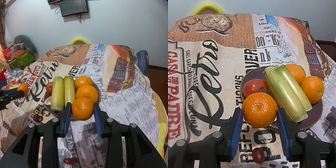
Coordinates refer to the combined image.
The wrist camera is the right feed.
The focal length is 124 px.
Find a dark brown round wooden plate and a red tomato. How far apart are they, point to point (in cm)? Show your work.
Dark brown round wooden plate: pixel (317, 111), depth ≈ 24.7 cm
Red tomato: pixel (255, 88), depth ≈ 22.0 cm
Offset in the image plane ≈ 14.7 cm
Depth offset = 24.7 - 22.0 = 2.7 cm
Straight-line distance = √(offset in the image plane² + depth offset²) = √(14.7² + 2.7²) = 14.9 cm
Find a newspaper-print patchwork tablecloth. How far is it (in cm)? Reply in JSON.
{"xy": [211, 75], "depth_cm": 28.6}
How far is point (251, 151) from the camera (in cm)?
18.5
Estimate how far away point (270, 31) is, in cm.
46.6
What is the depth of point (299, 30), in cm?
50.2
